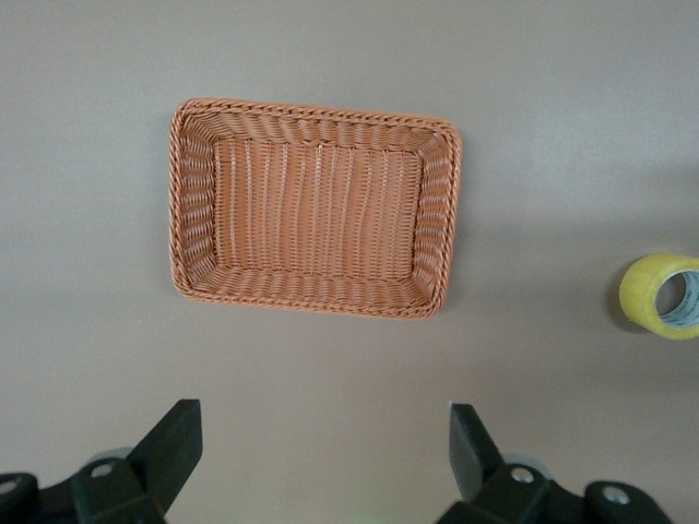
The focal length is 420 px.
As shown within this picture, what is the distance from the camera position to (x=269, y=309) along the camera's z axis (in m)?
0.588

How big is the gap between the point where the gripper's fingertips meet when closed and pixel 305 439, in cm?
50.0

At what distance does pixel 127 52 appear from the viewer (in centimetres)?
52.9

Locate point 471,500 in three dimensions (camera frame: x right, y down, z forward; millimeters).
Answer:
(26, 51, 92)

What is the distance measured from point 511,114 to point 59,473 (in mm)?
830

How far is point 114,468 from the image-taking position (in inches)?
4.15

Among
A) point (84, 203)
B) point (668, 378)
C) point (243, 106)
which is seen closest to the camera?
point (243, 106)

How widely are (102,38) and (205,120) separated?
0.177 m

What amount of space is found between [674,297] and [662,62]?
0.311 meters

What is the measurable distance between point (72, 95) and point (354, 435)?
1.959 feet

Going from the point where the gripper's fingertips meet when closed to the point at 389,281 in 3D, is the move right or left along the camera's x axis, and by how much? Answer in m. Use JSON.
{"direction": "right", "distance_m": 0.060}

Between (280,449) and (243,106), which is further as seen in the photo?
(280,449)

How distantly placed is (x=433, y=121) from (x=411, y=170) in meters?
0.081

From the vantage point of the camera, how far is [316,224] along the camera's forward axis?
0.568 metres

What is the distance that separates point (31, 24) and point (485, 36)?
56.6 centimetres

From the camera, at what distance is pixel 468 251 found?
22.59 inches

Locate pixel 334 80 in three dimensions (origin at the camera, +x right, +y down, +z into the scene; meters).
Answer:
(-0.023, -0.237, 0.535)

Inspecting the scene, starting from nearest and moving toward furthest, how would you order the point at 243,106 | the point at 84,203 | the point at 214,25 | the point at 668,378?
the point at 243,106, the point at 214,25, the point at 84,203, the point at 668,378

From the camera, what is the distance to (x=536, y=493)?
98mm

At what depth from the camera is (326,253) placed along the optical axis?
0.575m

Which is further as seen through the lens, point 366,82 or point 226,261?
point 226,261

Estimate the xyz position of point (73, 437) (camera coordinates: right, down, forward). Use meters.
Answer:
(-0.416, 0.254, 0.625)

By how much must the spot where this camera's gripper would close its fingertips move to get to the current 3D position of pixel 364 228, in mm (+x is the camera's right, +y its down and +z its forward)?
(25, -113, 404)

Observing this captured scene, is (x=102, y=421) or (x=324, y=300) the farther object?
(x=102, y=421)

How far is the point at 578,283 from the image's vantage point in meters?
0.582

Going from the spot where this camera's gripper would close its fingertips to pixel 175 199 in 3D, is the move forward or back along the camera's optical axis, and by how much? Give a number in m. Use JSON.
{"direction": "forward", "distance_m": 0.342}

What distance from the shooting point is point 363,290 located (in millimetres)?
562
